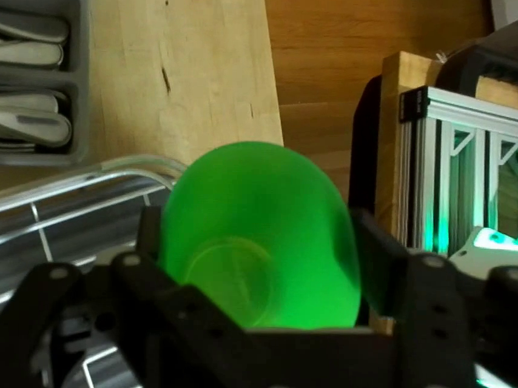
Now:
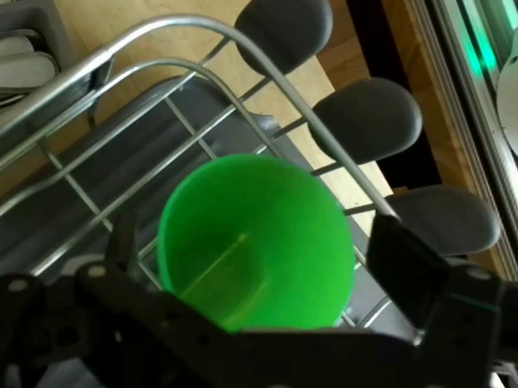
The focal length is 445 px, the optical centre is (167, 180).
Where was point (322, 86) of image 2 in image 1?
hidden
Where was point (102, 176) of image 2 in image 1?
[64, 235]
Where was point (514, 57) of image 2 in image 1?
[464, 251]
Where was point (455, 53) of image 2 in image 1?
[417, 226]
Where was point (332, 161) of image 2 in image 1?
hidden
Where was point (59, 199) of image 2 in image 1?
[26, 242]
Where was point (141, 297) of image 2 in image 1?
on the gripper
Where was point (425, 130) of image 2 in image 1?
hidden
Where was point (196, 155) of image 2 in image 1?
hidden
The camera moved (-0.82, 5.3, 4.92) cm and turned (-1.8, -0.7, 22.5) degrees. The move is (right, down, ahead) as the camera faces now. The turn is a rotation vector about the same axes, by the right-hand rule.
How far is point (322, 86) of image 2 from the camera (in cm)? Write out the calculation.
Same point in image 1: hidden, so can't triangulate
Estimated depth ≈ 35.0 cm
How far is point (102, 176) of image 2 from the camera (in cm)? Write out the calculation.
Same point in image 1: (64, 235)
Lens distortion: small
With the camera's turn undone = (64, 235) rotated by (1.8, 0.7, -22.5) degrees = (96, 255)
Shift in y = 255 − 176 = 79 px
Pixels from centre = 255 − 180 = 75 px
Depth = (focal length × move down − pixels from centre × move ahead) ÷ shift = (445 × 5.3 − 75 × 4.92) ÷ 79 = (2358.5 − 369) ÷ 79 = 1989.5 ÷ 79 = 25.2 cm
